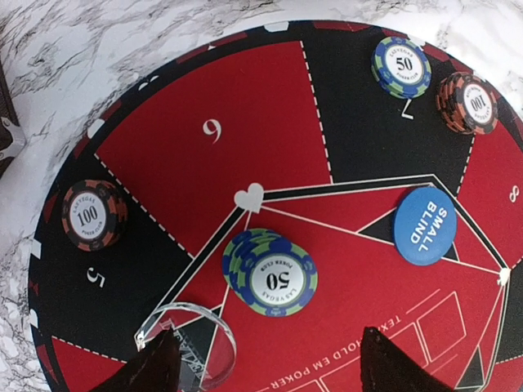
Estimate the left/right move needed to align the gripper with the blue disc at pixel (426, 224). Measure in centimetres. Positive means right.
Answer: 9.5
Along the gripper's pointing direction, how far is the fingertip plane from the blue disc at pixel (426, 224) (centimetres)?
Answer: 6.7
